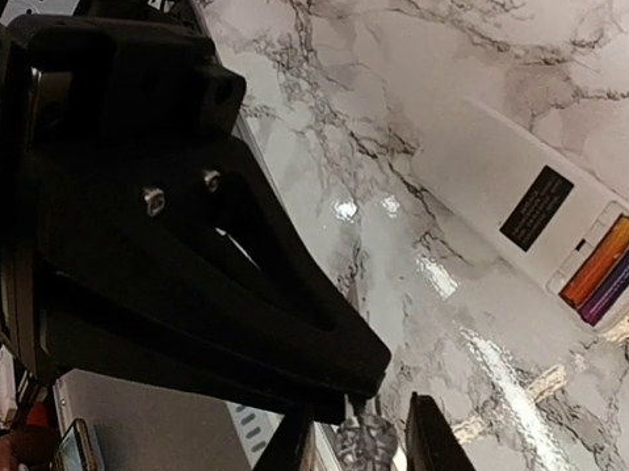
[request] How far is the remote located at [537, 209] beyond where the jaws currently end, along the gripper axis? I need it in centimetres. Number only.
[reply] 10.5
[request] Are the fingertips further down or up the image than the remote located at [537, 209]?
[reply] down
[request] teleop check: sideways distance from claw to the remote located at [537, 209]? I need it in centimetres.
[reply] right by 8.1
